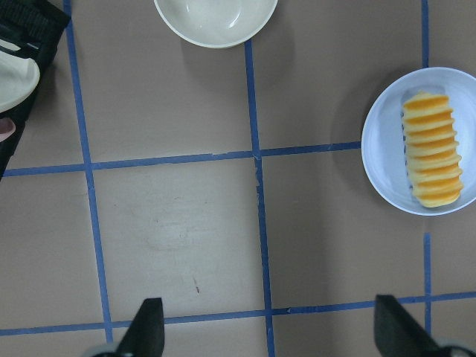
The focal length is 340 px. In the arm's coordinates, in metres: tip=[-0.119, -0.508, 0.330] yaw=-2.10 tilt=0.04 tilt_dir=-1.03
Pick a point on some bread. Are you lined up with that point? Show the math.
Bread: at (433, 169)
Spot straight below the gripper: (245, 202)
Gap right in the picture ≈ 0.246 m
Gap up in the picture ≈ 0.045 m
Picture right, in the arm's axes = (cos(yaw), sin(yaw)) = (cos(-2.10), sin(-2.10)) = (-0.505, -0.863)
Picture up, in the arm's axes = (-sin(yaw), cos(yaw)) = (0.863, -0.505)
Move = gap right × picture right + gap up × picture up = 0.246 × (-0.505, -0.863) + 0.045 × (0.863, -0.505) = (-0.085, -0.235) m
New position = tip + move = (-0.119, -0.508) + (-0.085, -0.235) = (-0.204, -0.743) m
Distance to move = √((-0.085)² + (-0.235)²) = 0.250 m
Lined up (within 0.02 m)? 0.250 ≥ 0.02, so no
